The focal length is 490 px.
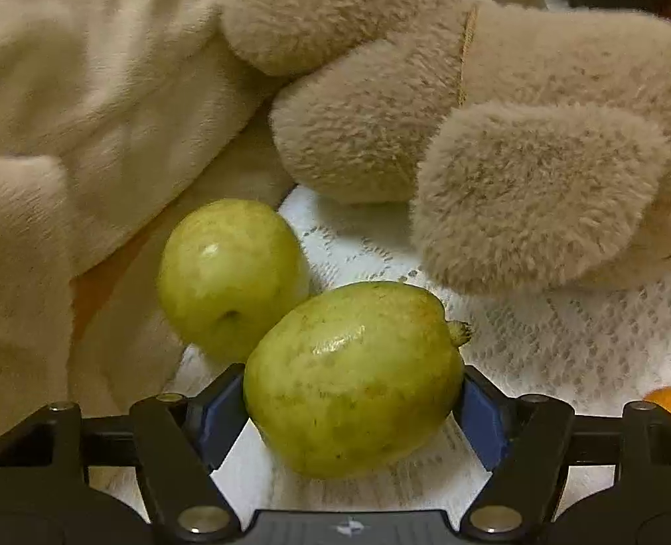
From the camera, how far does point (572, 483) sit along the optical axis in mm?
137

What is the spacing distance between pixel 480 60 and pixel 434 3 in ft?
0.105

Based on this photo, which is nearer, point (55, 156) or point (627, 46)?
point (627, 46)

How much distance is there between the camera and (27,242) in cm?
12.4

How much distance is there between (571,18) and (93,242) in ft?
0.637

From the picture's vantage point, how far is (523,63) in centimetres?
13.9

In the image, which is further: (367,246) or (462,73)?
(367,246)

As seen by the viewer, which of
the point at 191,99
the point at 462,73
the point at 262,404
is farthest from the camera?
the point at 191,99

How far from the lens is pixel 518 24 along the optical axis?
0.148 meters

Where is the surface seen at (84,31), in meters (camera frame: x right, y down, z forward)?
(-0.106, -0.099, 0.170)

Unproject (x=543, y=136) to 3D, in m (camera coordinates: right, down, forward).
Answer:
(0.057, -0.037, 0.124)

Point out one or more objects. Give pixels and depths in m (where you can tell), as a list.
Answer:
- tan plush toy (511,129): 0.130 m
- white lace cloth (644,341)

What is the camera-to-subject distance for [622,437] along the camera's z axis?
0.245 feet

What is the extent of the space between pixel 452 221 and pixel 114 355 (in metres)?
0.145

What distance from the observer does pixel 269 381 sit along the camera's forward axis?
0.116 m

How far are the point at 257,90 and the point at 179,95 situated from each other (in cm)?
4.1

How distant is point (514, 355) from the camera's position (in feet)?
0.588

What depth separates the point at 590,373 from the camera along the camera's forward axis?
16.9cm
